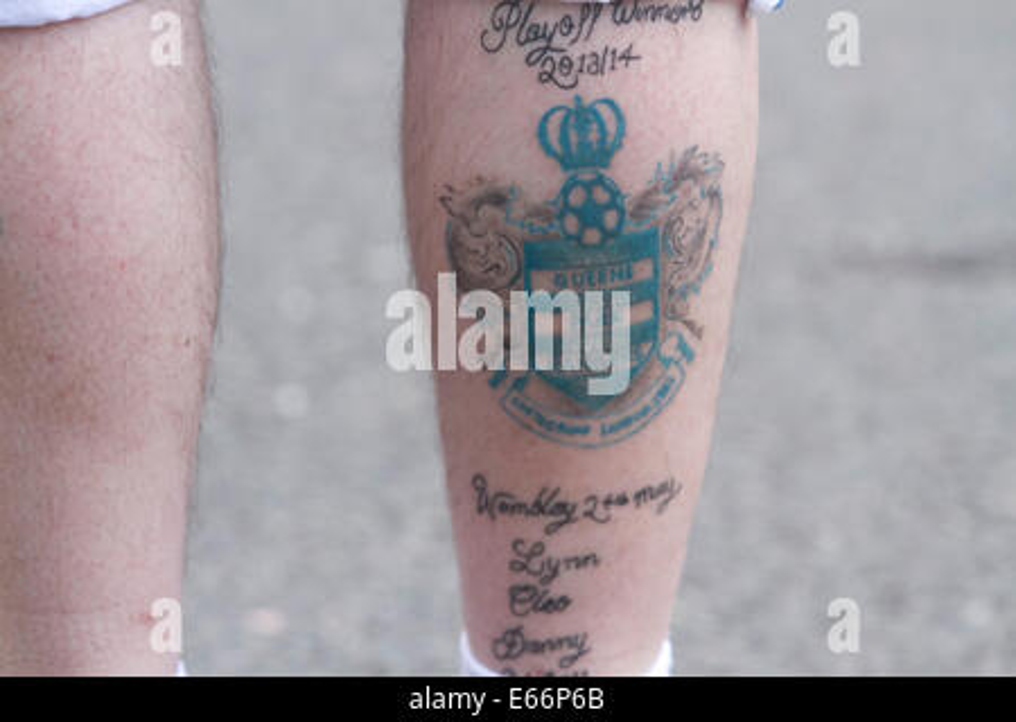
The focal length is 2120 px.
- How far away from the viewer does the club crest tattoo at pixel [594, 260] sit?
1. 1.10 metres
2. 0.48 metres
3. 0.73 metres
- 3.
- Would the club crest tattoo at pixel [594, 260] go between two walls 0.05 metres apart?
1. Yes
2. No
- 2.
